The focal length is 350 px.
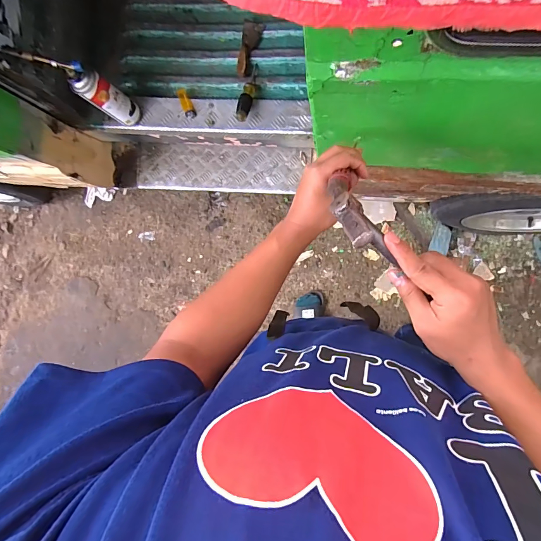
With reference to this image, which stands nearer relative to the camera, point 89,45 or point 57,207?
point 89,45

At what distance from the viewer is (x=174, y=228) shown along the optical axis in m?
1.404

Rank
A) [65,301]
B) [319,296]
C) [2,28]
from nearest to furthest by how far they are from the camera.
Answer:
1. [2,28]
2. [319,296]
3. [65,301]

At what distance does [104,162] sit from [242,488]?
1.117 m

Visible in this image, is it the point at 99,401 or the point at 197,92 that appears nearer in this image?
the point at 99,401

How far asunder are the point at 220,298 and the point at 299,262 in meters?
0.968

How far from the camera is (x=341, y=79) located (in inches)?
16.89

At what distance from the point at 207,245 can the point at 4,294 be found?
2.802 feet

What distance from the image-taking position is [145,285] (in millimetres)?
1427

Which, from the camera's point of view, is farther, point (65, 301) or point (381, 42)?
point (65, 301)

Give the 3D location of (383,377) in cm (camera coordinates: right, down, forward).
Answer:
(10.0, 9.4, 30.1)

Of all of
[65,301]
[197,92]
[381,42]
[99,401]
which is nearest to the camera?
[99,401]

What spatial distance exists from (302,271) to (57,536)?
1.207 metres

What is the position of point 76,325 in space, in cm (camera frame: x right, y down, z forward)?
(-76.1, 21.7, 145.1)

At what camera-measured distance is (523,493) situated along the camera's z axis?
0.201 metres

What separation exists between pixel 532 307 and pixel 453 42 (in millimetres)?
1156

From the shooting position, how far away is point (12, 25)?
0.758m

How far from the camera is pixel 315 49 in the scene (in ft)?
1.307

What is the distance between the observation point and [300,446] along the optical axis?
0.206 meters

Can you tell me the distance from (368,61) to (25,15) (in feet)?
2.582

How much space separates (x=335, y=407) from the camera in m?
0.254

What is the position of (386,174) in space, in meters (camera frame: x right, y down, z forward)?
(0.249, -0.203, 0.732)

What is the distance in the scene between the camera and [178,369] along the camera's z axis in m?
0.340
